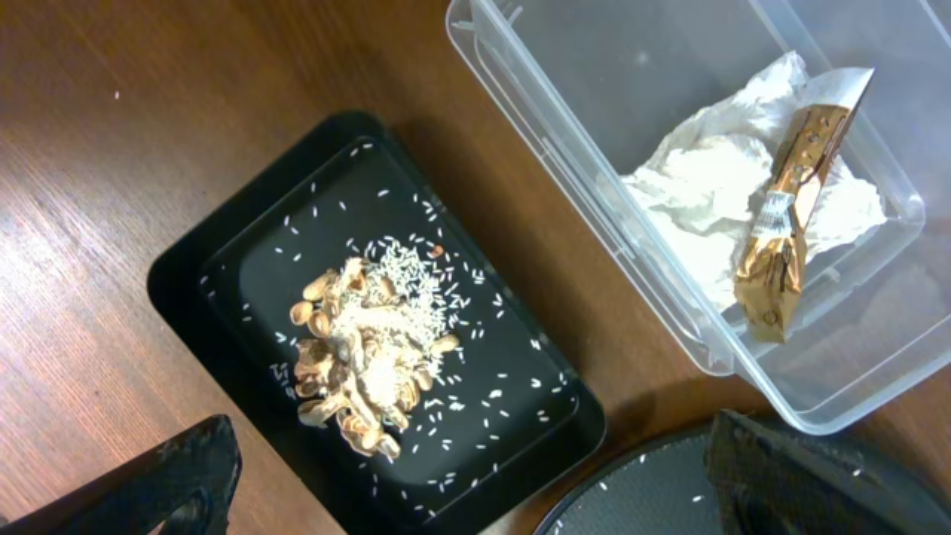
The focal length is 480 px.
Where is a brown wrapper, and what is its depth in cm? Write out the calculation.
Location: (770, 269)
Edge pixels: (753, 335), (821, 104)
Size in pixels = √((821 − 753)² + (335 − 104)²) = 241 px
True size ≈ 14.7 cm
Depth = focal length × true size / size in pixels = 480 × 14.7 / 241 = 29.3 cm
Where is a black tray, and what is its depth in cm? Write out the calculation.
Location: (342, 195)
Edge pixels: (268, 438), (486, 263)
Size in pixels = √((486 − 268)² + (438 − 263)²) = 280 px
True size ≈ 18.9 cm
Depth = focal length × true size / size in pixels = 480 × 18.9 / 280 = 32.4 cm
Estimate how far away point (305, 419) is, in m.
0.342
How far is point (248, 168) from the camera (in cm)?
33.1
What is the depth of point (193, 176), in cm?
33.1
